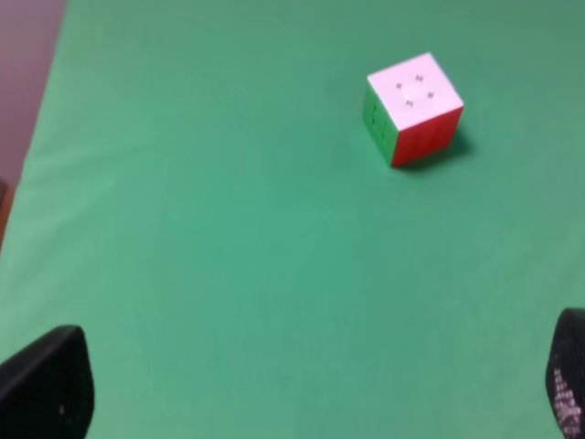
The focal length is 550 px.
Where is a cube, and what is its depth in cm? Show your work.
Position in the image: (413, 109)
Edge pixels: (394, 65), (431, 153)
Apparent size = √((431 − 394)² + (153 − 65)²) = 95 px
True size ≈ 7.7 cm
Distance = focal length × true size ÷ apparent size = 550 × 7.7 ÷ 95 = 44.6 cm
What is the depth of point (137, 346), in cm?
40.1
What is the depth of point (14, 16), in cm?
58.3
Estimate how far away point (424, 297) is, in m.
0.41
